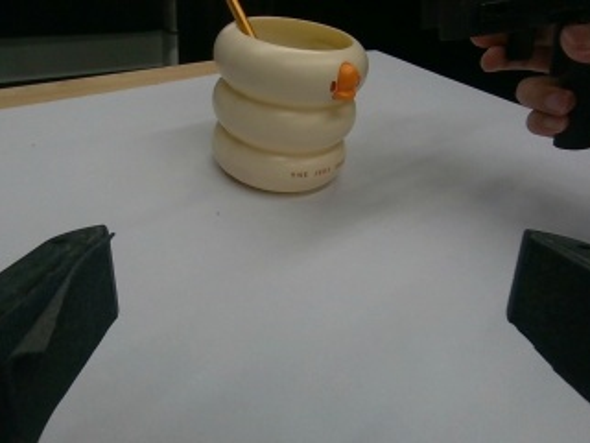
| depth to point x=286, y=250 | 24.6 cm |
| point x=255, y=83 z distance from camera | 24.1 cm |
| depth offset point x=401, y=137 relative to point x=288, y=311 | 19.6 cm |
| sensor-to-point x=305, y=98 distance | 24.3 cm |
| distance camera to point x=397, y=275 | 24.4 cm |
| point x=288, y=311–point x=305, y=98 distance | 12.6 cm |
